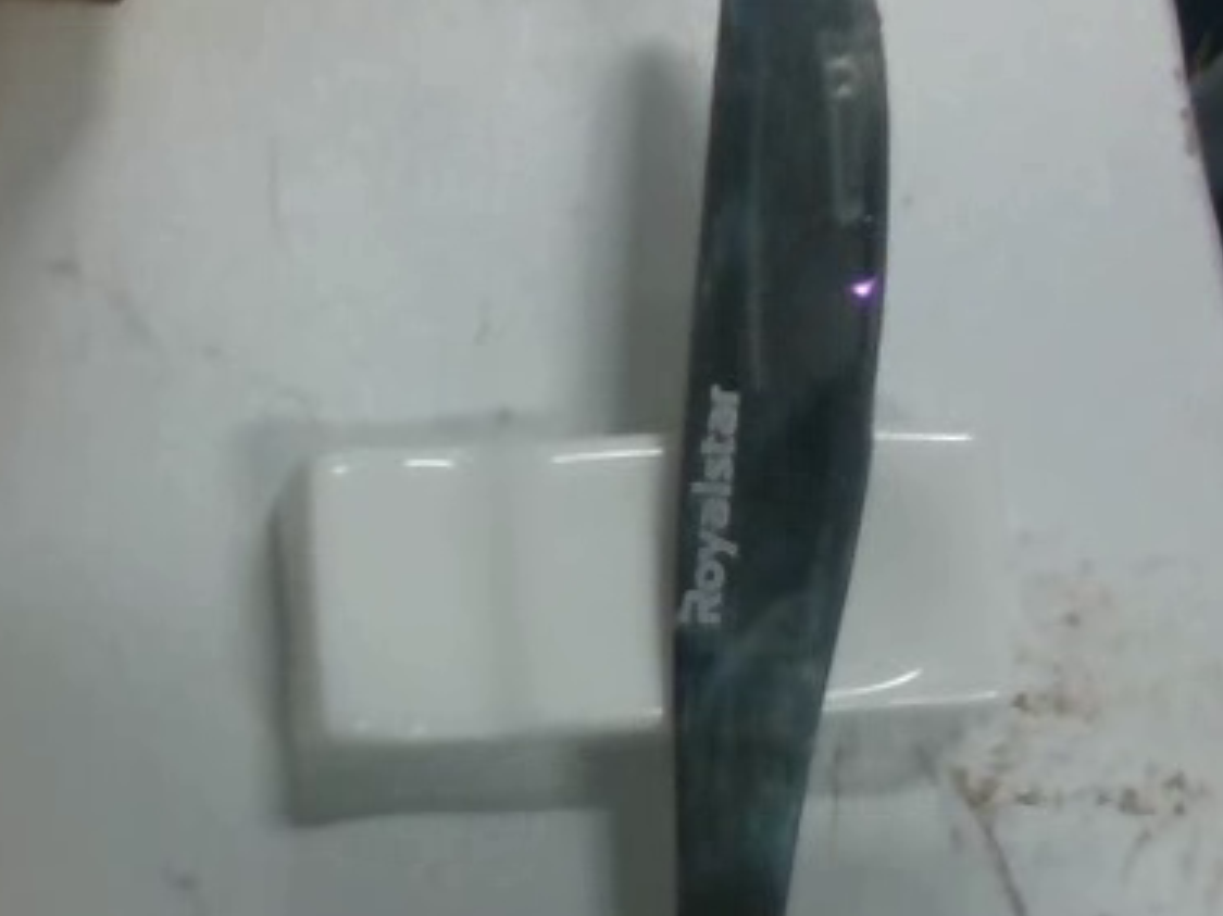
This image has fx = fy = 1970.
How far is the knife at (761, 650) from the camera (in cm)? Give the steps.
Real size ≈ 1.5 cm
Edges: (673, 643), (829, 657)
Apparent size = √((829 - 673)² + (657 - 643)²) = 157 px
Distance from the camera = focal length × real size / apparent size = 1970 × 1.5 / 157 = 18.8 cm
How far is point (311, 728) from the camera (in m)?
0.198
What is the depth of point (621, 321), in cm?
21.7
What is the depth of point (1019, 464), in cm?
21.8
